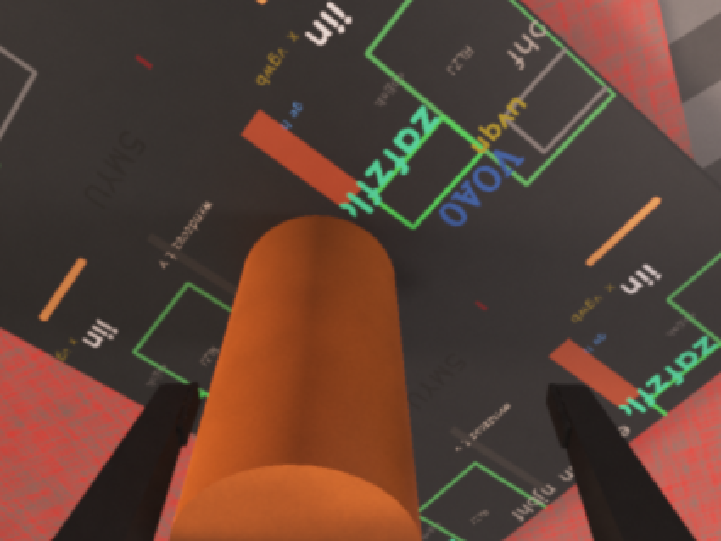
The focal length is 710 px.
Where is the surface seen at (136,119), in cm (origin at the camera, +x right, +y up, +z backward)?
(-5.3, 3.6, -16.7)

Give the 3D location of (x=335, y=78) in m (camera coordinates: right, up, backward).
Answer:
(-0.006, 0.044, -0.163)

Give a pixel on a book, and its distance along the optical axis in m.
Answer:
(365,116), 0.167 m

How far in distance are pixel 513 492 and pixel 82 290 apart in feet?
0.48

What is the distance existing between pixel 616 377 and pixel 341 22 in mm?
126

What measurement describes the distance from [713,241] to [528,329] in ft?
0.17

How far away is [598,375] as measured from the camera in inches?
8.06

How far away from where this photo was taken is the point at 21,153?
17.0 cm

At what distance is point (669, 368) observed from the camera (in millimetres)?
204

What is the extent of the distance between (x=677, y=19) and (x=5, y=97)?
0.16 m

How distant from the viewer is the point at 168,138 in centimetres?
16.9

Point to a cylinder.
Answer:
(304, 433)

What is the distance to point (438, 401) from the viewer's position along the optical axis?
20.9 cm

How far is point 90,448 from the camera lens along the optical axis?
0.767 feet

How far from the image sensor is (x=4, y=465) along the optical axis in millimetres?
237

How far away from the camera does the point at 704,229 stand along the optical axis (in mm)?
182
